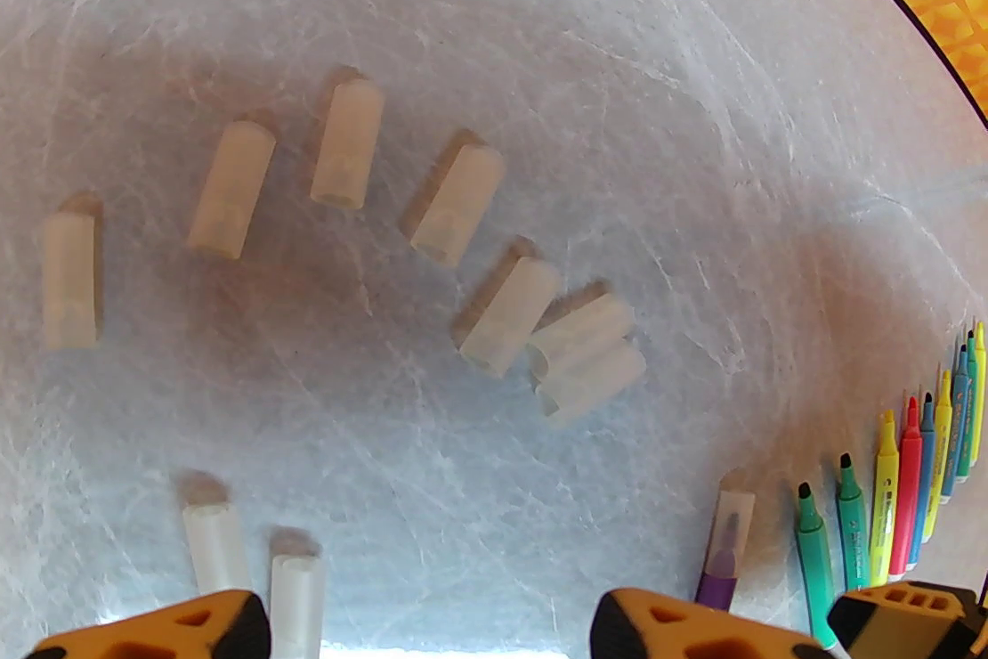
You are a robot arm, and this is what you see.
If the image were mirrored left to right before planning, on which side, right or left, would the yellow marker near (886, 452) appear?
Answer: left
Moving from the yellow marker near (886, 452) to the purple marker near (732, 513), does the horizontal pixel coordinate increase?
Answer: no
If I rotate the picture 270 degrees clockwise, is the gripper below or above the purple marker near (732, 513)?
Answer: below
Which way should the gripper drift, right or left, to bump into the green pen near (812, 528)?
Answer: right
